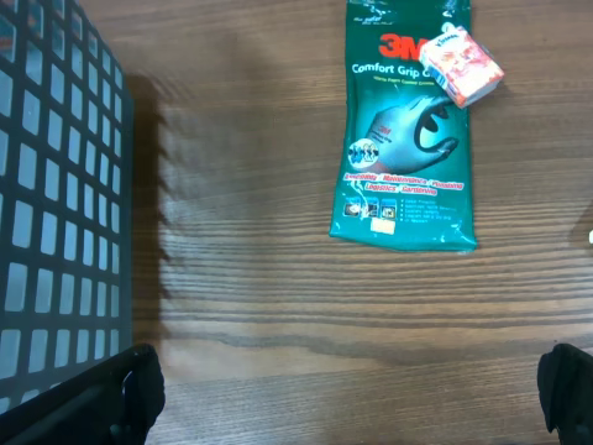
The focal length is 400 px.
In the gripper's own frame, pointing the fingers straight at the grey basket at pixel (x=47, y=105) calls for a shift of 20.6 cm to the left and 2.6 cm up.
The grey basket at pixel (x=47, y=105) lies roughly 28.8 cm from the fingertips.
